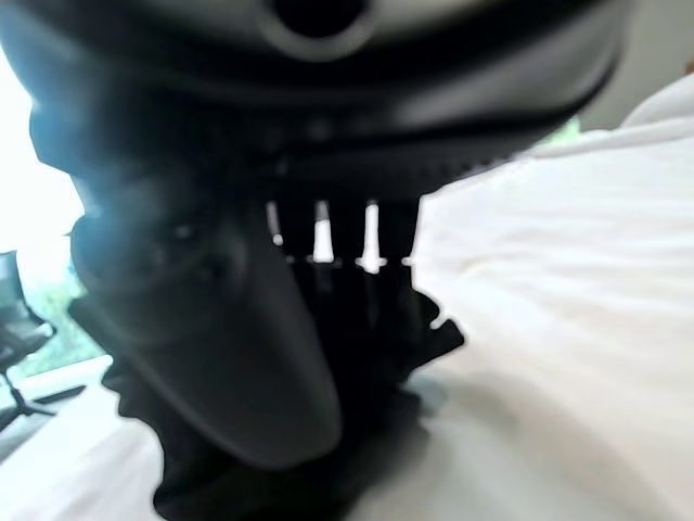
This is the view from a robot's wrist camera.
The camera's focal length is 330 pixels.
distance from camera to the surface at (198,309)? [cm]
6.6 centimetres, roughly.

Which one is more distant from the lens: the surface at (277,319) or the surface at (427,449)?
That would be the surface at (427,449).

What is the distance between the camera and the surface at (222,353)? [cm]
Depth: 7.0 centimetres.

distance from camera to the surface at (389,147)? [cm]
It's roughly 6.4 centimetres from the lens.

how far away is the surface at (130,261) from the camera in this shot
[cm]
About 6.2 centimetres.

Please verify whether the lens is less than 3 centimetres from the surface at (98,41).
no

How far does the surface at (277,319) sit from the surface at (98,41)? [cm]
I'd say 5.6 centimetres.

